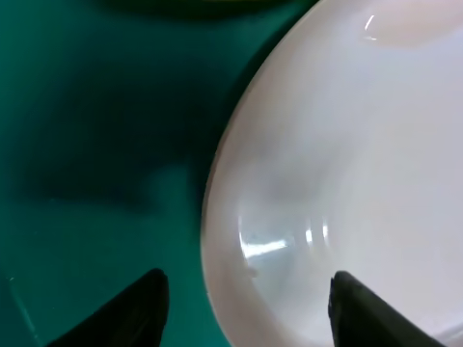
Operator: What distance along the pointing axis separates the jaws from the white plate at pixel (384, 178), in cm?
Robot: Approximately 4 centimetres.
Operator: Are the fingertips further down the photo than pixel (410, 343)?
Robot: No.
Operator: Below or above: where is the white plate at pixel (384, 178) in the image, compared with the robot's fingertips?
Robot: Above.
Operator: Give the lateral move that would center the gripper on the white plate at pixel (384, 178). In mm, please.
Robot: 57 millimetres right.
